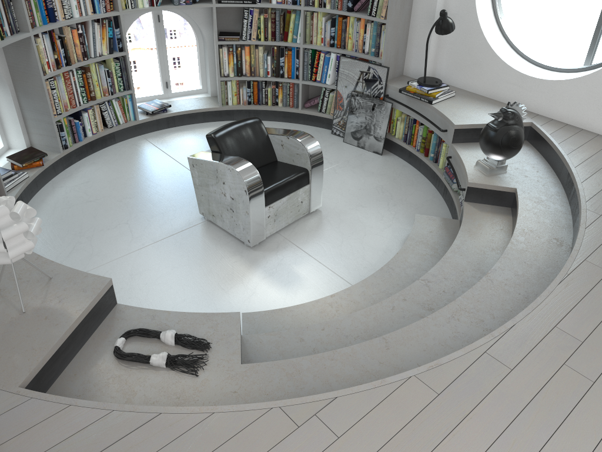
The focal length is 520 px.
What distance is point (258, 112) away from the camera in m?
5.98

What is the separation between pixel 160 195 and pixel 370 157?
212 centimetres

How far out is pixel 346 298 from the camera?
3337 mm

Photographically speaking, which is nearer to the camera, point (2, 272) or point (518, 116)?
point (2, 272)

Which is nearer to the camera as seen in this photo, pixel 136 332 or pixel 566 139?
pixel 136 332

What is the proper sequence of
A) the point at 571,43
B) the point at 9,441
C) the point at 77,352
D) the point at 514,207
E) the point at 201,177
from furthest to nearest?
the point at 571,43 > the point at 201,177 > the point at 514,207 > the point at 77,352 > the point at 9,441

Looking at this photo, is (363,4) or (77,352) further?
(363,4)

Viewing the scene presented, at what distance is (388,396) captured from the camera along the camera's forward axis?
2108 mm

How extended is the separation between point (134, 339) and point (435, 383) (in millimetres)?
1430

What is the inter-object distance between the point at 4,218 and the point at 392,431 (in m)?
1.85

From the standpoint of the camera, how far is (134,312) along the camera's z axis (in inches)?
106

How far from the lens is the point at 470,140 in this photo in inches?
176

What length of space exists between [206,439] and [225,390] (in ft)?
1.29

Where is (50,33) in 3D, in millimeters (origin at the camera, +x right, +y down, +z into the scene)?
(-2164, -1522, 4498)

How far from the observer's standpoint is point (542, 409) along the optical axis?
2074mm

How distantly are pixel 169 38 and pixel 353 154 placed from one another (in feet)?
92.7

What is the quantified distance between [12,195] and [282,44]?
118 inches

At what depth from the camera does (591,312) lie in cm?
254

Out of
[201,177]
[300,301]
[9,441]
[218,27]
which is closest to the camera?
[9,441]

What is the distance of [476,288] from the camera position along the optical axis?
292 cm

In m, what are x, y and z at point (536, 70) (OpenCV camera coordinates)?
(2.10, -1.25, 4.65)

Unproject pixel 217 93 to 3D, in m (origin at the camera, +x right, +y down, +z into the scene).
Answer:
(-0.98, -1.37, 6.12)

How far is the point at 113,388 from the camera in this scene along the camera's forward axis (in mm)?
2315
